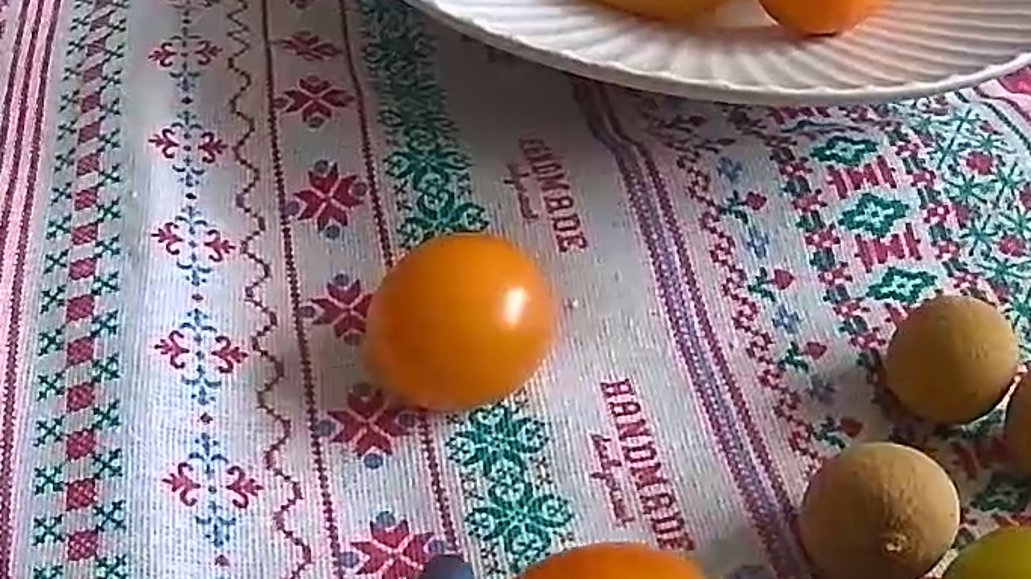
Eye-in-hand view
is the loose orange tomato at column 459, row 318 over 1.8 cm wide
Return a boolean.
true
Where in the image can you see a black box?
I can't see the black box here.
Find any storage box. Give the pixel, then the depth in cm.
I don't see the storage box anywhere in the frame.
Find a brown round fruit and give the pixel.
column 880, row 514
